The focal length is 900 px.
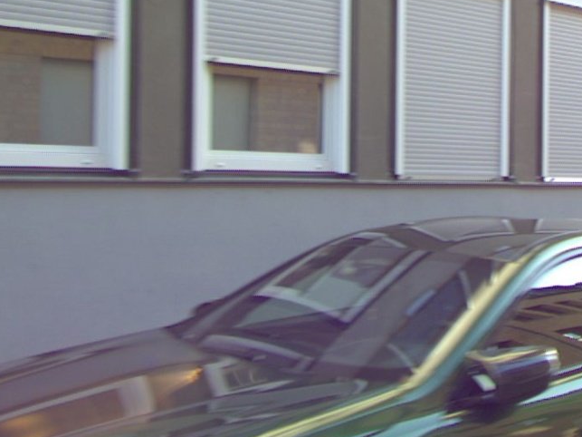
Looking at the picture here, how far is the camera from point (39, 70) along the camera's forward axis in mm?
5040

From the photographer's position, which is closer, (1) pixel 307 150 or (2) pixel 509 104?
(1) pixel 307 150

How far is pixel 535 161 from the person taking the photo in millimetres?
7188

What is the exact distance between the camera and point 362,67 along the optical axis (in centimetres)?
615

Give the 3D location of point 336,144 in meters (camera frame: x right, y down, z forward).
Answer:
(0.32, -0.49, 6.15)

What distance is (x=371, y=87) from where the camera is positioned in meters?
6.20

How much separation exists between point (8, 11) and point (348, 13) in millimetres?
2262

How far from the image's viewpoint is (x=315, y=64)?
5962 mm

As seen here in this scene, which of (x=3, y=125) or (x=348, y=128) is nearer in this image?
(x=3, y=125)

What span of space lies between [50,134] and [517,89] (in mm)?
3737

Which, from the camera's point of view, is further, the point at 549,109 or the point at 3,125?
the point at 549,109

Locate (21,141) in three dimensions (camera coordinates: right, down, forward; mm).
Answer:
(-1441, -400, 5014)

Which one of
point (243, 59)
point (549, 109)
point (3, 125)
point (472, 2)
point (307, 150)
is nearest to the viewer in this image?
point (3, 125)

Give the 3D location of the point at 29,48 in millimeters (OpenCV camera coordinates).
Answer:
(-1394, -885, 4982)

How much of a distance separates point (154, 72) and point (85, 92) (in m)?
0.40

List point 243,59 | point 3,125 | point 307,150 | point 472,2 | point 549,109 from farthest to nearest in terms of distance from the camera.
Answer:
point 549,109 → point 472,2 → point 307,150 → point 243,59 → point 3,125

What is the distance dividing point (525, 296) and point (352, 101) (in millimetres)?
1893

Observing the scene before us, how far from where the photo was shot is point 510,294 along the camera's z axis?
16.3ft

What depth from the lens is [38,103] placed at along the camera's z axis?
16.6 ft

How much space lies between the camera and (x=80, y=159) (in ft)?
16.9

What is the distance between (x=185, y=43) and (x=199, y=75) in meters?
0.21

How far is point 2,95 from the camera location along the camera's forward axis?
196 inches

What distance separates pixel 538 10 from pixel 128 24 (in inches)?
139
